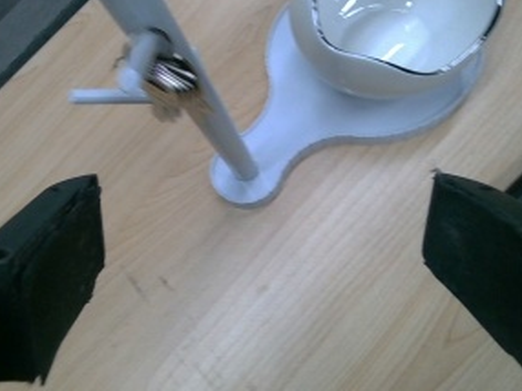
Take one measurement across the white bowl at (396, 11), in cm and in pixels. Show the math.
True span ≈ 12.1 cm
Edge pixels: (292, 25), (491, 25)
Span in pixels = 491 − 292 = 199 px
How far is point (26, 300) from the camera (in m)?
0.06
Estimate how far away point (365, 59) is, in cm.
23.5
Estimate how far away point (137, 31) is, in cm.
14.8
